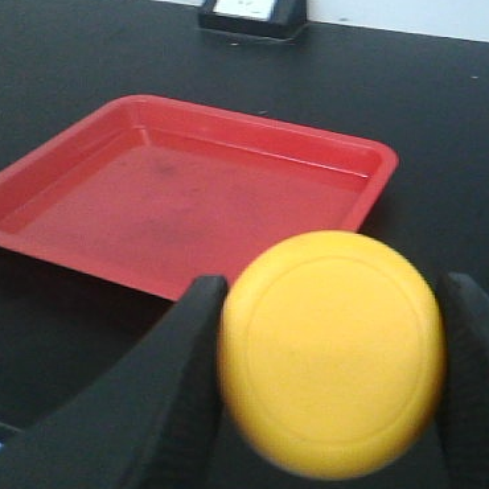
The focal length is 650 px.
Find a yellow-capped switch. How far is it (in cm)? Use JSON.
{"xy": [332, 356], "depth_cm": 9.2}
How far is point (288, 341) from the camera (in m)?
0.09
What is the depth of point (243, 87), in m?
0.83
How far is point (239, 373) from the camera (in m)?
0.09
